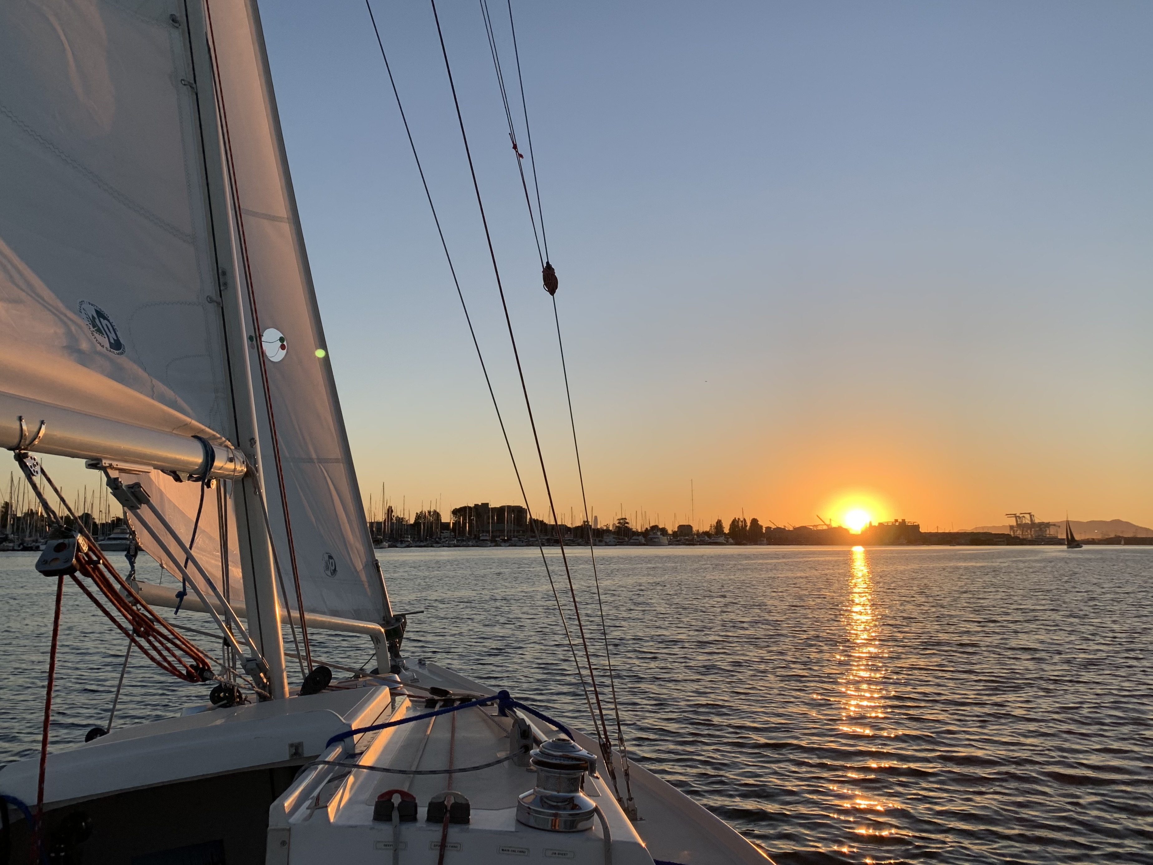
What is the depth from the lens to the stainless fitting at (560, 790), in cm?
138.3
